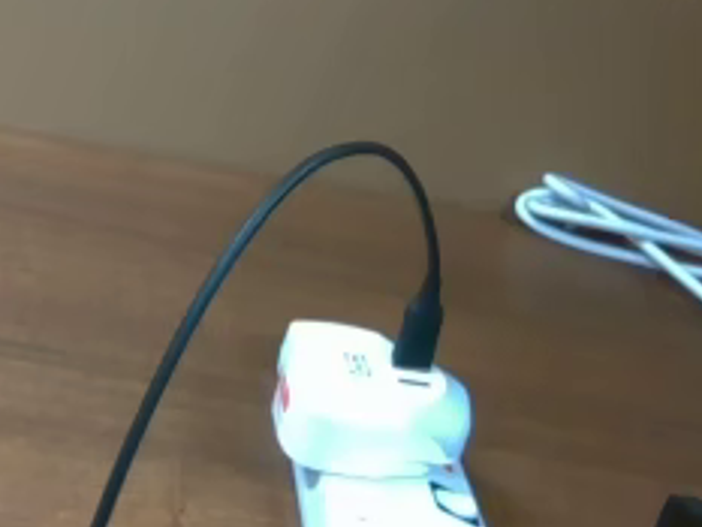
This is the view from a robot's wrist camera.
Point (691, 143) is it farther from camera than point (332, 233)? Return a boolean.
=> True
Please compute the straight-line distance between point (260, 408) and point (212, 106). Give it in cm.
=> It's about 25.3 centimetres.
Could you estimate how far point (260, 408) is from the camera (cm)?
=> Roughly 42.5 centimetres.
Point (519, 149) is how far from the camera (cm)?
=> Its depth is about 67.1 centimetres.
Guess how far point (652, 188) is from the lens. Give it in cm.
=> It's roughly 70.7 centimetres from the lens.
For this image, determine the depth of point (586, 67). Give it in cm.
=> The camera is 65.0 centimetres from point (586, 67).
